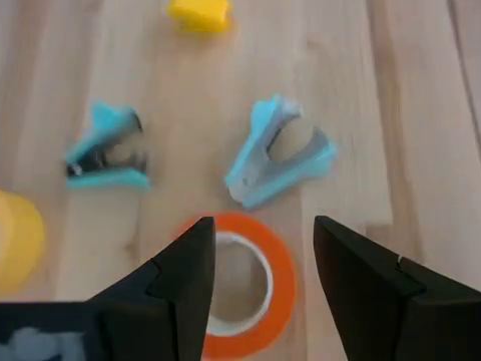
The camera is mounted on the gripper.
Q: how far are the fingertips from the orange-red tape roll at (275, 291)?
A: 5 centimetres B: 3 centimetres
A
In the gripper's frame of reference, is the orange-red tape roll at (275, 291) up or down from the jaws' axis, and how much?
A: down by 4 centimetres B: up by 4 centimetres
A
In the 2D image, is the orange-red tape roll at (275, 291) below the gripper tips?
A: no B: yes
B
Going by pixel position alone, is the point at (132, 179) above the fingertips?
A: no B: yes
B
